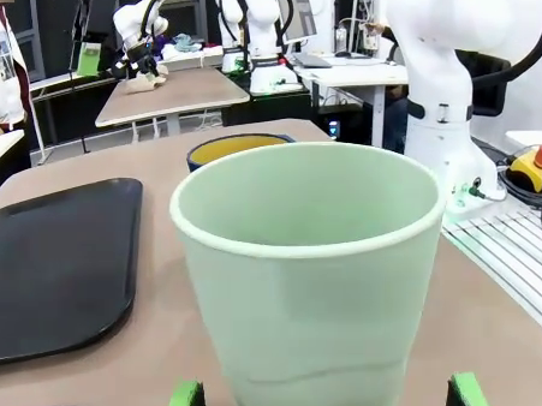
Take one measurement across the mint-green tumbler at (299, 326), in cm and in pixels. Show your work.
Real size: about 6.9 cm
Edge pixels: (217, 352), (427, 287)
Size in pixels = sqrt((427 - 217)^2 + (352 - 287)^2) = 220 px
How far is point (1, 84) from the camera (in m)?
1.37
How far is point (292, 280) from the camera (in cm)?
10.3
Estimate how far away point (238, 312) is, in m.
0.11
